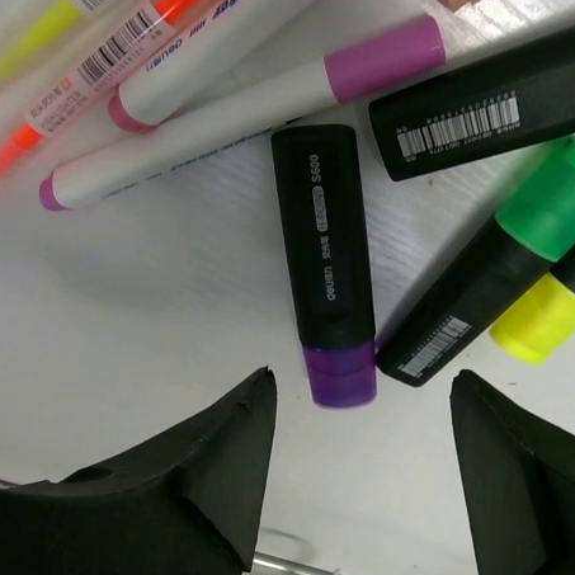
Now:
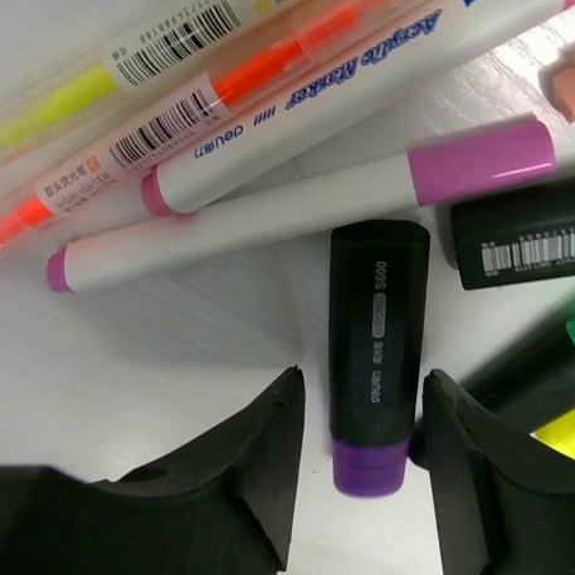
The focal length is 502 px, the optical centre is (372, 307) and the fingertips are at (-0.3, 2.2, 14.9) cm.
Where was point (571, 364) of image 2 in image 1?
[505, 251]
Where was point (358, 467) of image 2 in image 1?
[330, 374]
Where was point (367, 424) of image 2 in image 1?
[330, 325]
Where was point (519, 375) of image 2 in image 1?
[463, 269]
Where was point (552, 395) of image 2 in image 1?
[494, 284]
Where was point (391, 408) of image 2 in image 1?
[348, 305]
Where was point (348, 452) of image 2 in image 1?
[318, 359]
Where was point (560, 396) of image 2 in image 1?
[502, 284]
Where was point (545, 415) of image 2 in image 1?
[492, 307]
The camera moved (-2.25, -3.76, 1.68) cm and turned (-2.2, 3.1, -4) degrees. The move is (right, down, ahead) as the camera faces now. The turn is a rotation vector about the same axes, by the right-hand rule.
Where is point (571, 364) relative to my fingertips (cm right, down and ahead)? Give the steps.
In image 1: (505, 251)
Lens distortion: small
With the camera's turn undone = (505, 251) rotated by (2.2, -3.1, 4) degrees = (481, 241)
Parallax in y = 241 - 364 = -123 px
Pixels from centre = 241 - 307 = -66 px
Depth = (focal length · move down - pixels from centre · move ahead) / parallax = (502 · (-3.76) - (-66) · 1.68) / (-123) = (-1887.52 - (-110.88)) / (-123) = -1776.64 / (-123) = 14.4 cm
Right of the camera = (x - centre x) · depth / focal length = (571 - 372) · 14.4 / 502 = 5.7 cm
Down from the camera = (y - centre y) · depth / focal length = (364 - 307) · 14.4 / 502 = 1.6 cm
Offset = (right, down, depth) - fingertips = (5.7, 1.6, 14.4) - (-0.3, 2.2, 14.9) = (6.0, -0.6, -0.5) cm
Between the fingers? no
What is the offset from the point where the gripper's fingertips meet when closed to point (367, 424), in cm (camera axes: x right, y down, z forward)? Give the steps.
In image 1: (330, 325)
Lens distortion: small
With the camera's turn undone = (330, 325) rotated by (2.2, -3.1, 4) degrees = (302, 302)
Parallax in y = 302 - 424 = -122 px
Pixels from centre = 302 - 307 = -5 px
Depth = (focal length · move down - pixels from centre · move ahead) / parallax = (502 · (-3.76) - (-5) · 1.68) / (-122) = (-1887.52 - (-8.4)) / (-122) = -1879.12 / (-122) = 15.4 cm
Right of the camera = (x - centre x) · depth / focal length = (367 - 372) · 15.4 / 502 = -0.2 cm
Down from the camera = (y - centre y) · depth / focal length = (424 - 307) · 15.4 / 502 = 3.6 cm
Offset = (right, down, depth) - fingertips = (-0.2, 3.6, 15.4) - (-0.3, 2.2, 14.9) = (0.1, 1.4, 0.5) cm
Between the fingers? maybe
